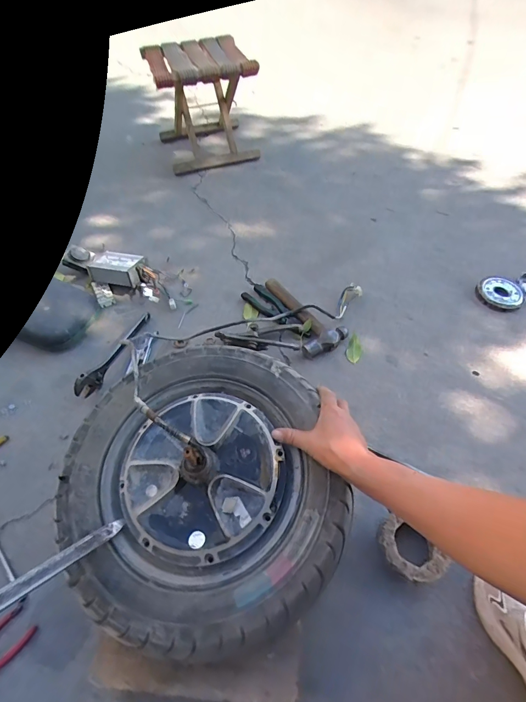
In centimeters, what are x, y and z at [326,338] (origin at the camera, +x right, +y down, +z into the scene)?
(13.5, -2.7, 78.3)

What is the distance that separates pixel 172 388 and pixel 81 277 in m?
0.549

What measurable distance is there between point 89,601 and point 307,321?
0.597 m

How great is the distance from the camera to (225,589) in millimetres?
428

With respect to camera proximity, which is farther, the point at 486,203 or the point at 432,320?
the point at 486,203

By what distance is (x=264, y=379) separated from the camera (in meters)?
0.553

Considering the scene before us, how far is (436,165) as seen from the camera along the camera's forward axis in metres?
1.219

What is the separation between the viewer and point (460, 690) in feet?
1.632

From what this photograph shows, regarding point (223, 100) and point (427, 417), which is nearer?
point (427, 417)

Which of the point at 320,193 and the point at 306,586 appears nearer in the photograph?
the point at 306,586

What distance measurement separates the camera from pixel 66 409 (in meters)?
0.732

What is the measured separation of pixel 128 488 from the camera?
47.8 centimetres

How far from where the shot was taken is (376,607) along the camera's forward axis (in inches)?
21.78

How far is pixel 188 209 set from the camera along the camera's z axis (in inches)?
41.66

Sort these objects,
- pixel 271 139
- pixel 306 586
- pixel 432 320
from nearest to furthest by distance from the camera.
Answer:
1. pixel 306 586
2. pixel 432 320
3. pixel 271 139

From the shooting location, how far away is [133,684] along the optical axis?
442mm

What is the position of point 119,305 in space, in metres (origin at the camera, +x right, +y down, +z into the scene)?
(-0.345, -0.109, 0.891)

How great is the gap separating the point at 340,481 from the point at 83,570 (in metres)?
0.327

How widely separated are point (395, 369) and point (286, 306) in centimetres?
27.6

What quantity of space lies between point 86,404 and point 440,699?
732 mm

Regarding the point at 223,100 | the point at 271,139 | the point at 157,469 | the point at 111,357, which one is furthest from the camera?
the point at 271,139

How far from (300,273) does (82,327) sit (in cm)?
52.3

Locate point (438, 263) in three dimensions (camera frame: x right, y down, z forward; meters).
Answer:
(0.464, -0.230, 0.981)
